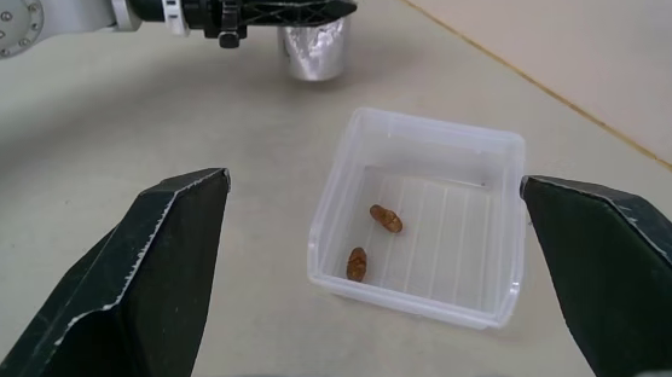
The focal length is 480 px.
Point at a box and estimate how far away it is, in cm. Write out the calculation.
Location: (423, 220)
Edge pixels: (405, 311), (438, 121)
Size in pixels = √((438 - 405)² + (311 - 121)²) = 193 px
True size ≈ 10.9 cm
Distance = focal length × true size / size in pixels = 480 × 10.9 / 193 = 27.1 cm
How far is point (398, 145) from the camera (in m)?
0.299
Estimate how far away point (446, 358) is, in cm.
23.2
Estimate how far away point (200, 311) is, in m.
0.084
